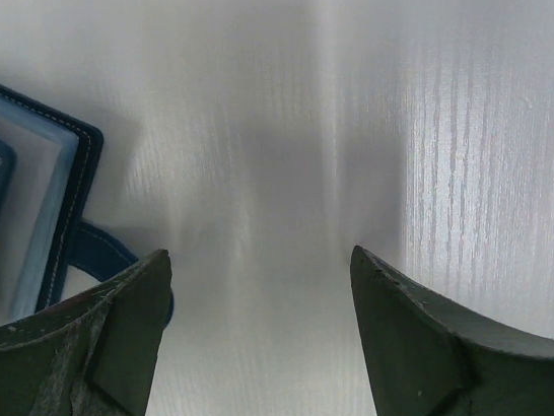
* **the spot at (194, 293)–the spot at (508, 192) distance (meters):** 0.13
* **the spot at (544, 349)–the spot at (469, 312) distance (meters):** 0.03
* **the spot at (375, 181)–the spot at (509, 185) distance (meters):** 0.05
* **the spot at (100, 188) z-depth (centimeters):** 16
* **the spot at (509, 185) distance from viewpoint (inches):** 5
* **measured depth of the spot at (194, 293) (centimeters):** 17
